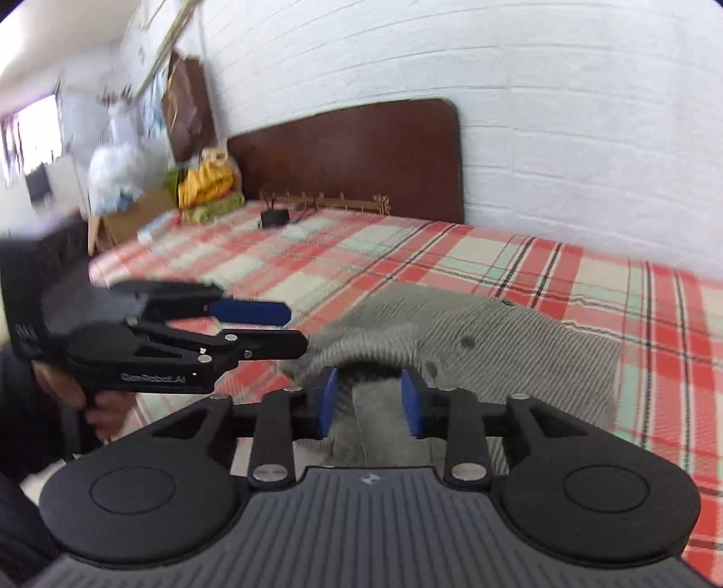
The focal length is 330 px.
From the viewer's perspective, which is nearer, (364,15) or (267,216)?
(364,15)

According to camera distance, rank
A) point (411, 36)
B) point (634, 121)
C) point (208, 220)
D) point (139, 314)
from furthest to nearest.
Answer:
1. point (208, 220)
2. point (411, 36)
3. point (634, 121)
4. point (139, 314)

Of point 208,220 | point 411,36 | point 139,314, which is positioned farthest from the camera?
point 208,220

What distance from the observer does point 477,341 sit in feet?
0.86

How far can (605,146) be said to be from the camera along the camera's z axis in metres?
0.40

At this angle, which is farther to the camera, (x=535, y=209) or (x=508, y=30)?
(x=535, y=209)

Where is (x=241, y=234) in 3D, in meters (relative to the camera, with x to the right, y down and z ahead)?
(-0.329, -0.148, 0.804)

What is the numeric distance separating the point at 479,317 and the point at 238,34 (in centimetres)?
107.7

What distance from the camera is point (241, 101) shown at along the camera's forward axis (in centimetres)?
90.7

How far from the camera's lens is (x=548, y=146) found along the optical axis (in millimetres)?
468

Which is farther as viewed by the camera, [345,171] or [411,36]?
[345,171]

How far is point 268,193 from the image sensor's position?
1007 mm

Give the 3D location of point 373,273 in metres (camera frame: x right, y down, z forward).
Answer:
(0.003, -0.029, 0.511)

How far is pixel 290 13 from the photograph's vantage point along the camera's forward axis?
62.2 centimetres

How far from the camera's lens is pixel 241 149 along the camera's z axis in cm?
100.2

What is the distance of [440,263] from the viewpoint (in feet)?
1.65

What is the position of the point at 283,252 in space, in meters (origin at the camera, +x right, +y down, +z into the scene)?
(-0.173, -0.079, 0.645)

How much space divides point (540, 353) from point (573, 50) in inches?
18.60

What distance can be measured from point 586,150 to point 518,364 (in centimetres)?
41.2

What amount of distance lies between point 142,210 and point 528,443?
151.5cm

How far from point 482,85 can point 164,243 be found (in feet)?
3.09

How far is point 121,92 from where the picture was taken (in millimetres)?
1403

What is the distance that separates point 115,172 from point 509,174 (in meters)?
1.49
